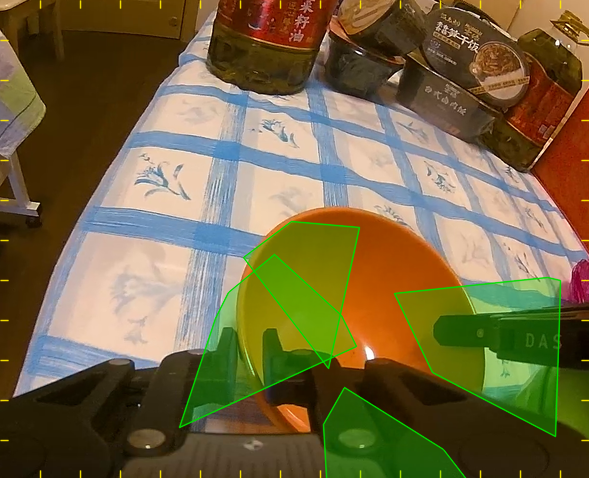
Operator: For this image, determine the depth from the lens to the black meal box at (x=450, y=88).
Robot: about 517 mm
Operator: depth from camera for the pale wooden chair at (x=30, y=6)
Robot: about 800 mm
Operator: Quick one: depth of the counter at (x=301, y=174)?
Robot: about 359 mm
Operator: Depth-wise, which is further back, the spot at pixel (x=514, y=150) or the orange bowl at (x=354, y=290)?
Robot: the spot at pixel (x=514, y=150)
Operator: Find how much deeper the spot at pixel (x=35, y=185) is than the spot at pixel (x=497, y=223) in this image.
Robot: about 359 mm
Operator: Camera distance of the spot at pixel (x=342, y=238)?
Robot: about 218 mm
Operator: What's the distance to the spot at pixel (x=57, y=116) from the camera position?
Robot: about 985 mm
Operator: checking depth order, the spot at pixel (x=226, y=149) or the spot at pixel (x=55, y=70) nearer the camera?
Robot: the spot at pixel (x=226, y=149)
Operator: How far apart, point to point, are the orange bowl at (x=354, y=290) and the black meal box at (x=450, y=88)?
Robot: about 459 mm
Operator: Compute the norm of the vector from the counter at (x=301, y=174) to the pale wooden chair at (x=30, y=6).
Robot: about 1262 mm
